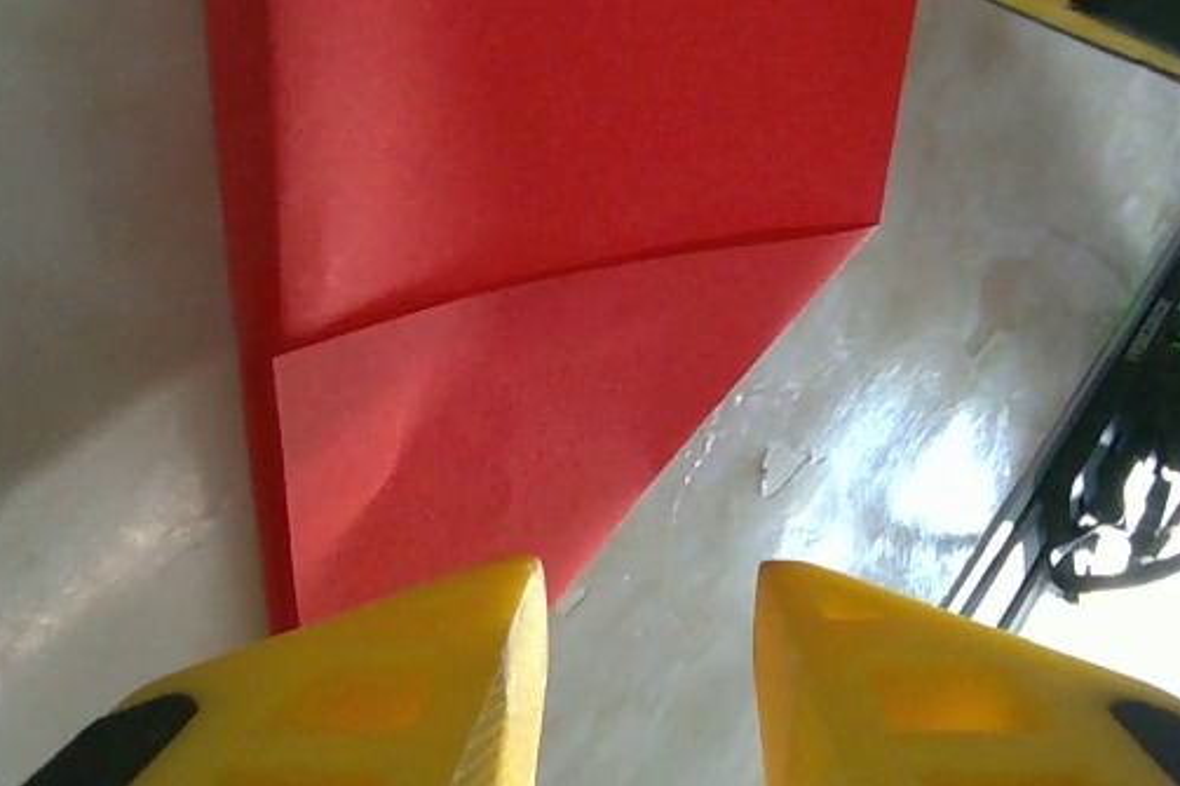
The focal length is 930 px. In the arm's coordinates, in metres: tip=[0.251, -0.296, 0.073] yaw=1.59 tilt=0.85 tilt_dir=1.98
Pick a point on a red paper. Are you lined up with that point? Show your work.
Red paper: at (557, 73)
Going straight down, the gripper lands at: (383, 470)
Offset right in the picture ≈ 0.022 m
Offset up in the picture ≈ 0.055 m
Picture right, in the arm's axes = (cos(yaw), sin(yaw)) = (cos(1.59), sin(1.59)) = (-0.019, 1.000)
Picture up, in the arm's axes = (-sin(yaw), cos(yaw)) = (-1.000, -0.019)
Move = offset right * picture right + offset up * picture up = 0.022 * (-0.019, 1.000) + 0.055 * (-1.000, -0.019) = (-0.055, 0.021) m
Goal = tip + move = (0.251, -0.296) + (-0.055, 0.021) = (0.196, -0.275) m
Length of the move = sqrt((-0.055)^2 + 0.021^2) = 0.059 m
Lined up (within 0.02 m)? 0.059 >= 0.02, so no
